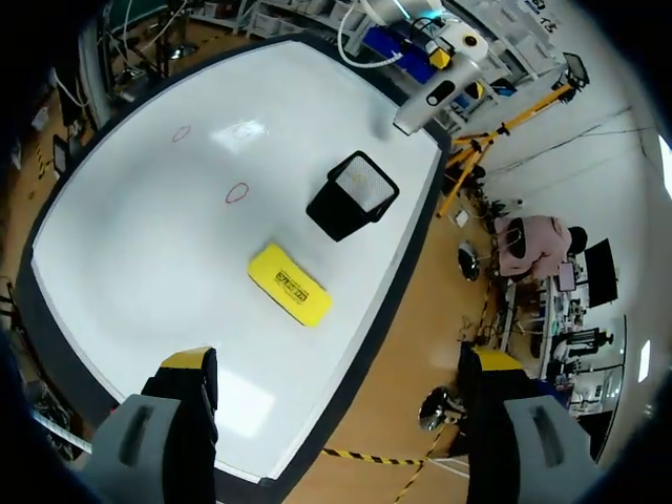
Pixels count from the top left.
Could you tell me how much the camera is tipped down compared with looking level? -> 61 deg
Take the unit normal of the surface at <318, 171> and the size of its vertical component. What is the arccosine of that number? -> 0 deg
